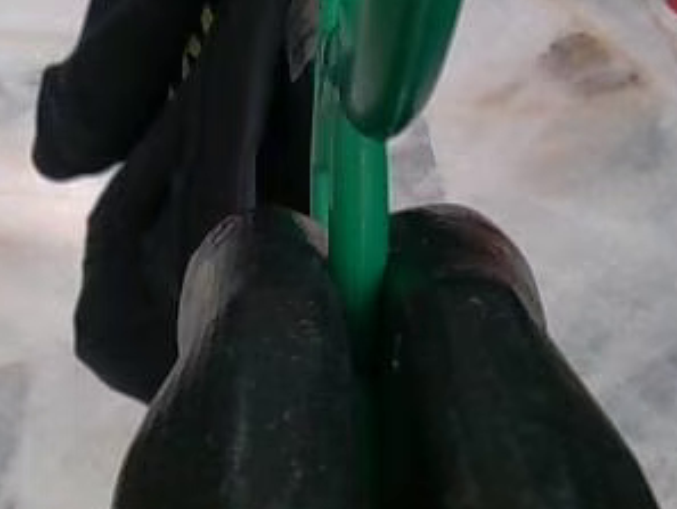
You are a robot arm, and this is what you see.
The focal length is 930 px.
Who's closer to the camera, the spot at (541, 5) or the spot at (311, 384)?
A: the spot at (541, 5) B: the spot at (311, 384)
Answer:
B
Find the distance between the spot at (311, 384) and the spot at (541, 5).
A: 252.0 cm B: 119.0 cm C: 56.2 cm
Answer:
B
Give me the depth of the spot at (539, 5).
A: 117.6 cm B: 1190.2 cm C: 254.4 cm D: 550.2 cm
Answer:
A
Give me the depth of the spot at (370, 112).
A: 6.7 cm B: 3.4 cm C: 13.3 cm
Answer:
A
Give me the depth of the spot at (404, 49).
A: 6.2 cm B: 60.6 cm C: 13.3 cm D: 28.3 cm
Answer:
A
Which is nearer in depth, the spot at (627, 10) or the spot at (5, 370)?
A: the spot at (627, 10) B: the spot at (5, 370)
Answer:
B
